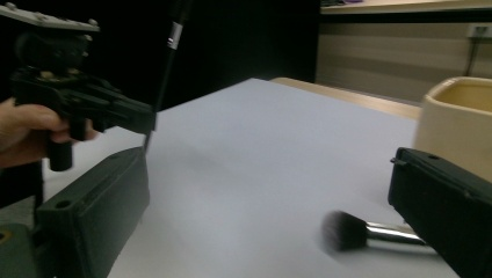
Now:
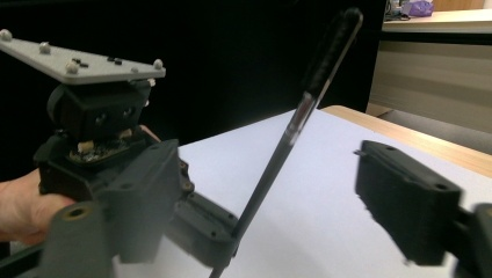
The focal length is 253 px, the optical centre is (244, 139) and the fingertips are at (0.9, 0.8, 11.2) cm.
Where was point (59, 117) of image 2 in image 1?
[28, 51]
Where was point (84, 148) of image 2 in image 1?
[46, 75]
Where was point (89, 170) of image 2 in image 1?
[54, 86]
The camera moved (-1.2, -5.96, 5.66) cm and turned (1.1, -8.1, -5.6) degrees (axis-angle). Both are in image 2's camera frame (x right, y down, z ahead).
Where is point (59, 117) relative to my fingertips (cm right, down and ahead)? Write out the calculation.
Match in image 1: (28, 51)
Lens distortion: small
Corrected for the turn = (28, 51) rotated by (-1.1, 8.1, 5.6) degrees = (93, 48)
Shift in y = 48 − 117 = -69 px
Pixels from centre = 48 − 139 = -91 px
Depth = (focal length × move down − pixels from centre × move ahead) ÷ shift = (253 × (-5.96) − (-91) × 5.66) ÷ (-69) = (-1507.88 − (-515.06)) ÷ (-69) = -992.82 ÷ (-69) = 14.4 cm
Right of the camera ≈ -10.7 cm
Down from the camera ≈ -1.3 cm
Offset = (right, down, depth) − fingertips = (-10.7, -1.3, 14.4) − (0.9, 0.8, 11.2) = (-11.6, -2.1, 3.2) cm
Between the fingers? no
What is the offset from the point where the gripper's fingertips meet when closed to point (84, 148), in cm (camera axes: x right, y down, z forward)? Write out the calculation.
Match in image 1: (46, 75)
Lens distortion: small
Corrected for the turn = (46, 75) rotated by (-1.1, 8.1, 5.6) degrees = (105, 70)
Shift in y = 70 − 148 = -78 px
Pixels from centre = 70 − 139 = -69 px
Depth = (focal length × move down − pixels from centre × move ahead) ÷ shift = (253 × (-5.96) − (-69) × 5.66) ÷ (-78) = (-1507.88 − (-390.54)) ÷ (-78) = -1117.34 ÷ (-78) = 14.3 cm
Right of the camera ≈ -9.2 cm
Down from the camera ≈ 0.6 cm
Offset = (right, down, depth) − fingertips = (-9.2, 0.6, 14.3) − (0.9, 0.8, 11.2) = (-10.1, -0.2, 3.1) cm
Between the fingers? no
